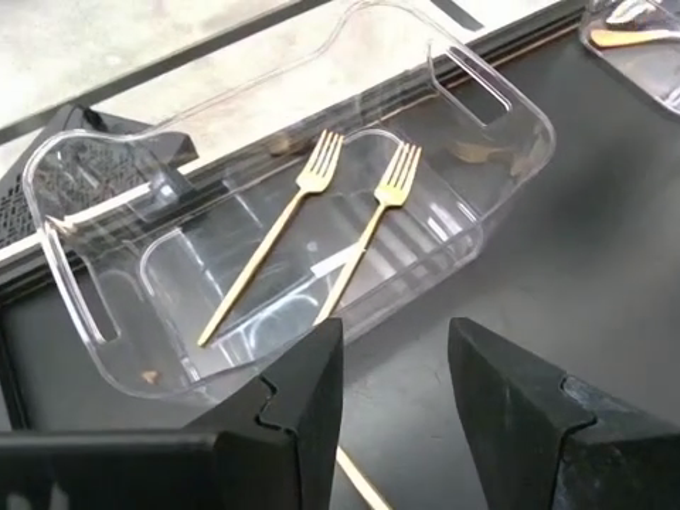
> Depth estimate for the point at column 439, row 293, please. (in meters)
0.319 meters
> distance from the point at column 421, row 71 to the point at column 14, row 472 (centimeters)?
41.5 centimeters
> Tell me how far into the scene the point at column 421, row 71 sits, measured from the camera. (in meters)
0.399 meters
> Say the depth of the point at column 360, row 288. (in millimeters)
321 millimeters
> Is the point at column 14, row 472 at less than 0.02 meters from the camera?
nope
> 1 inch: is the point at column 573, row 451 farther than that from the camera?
yep
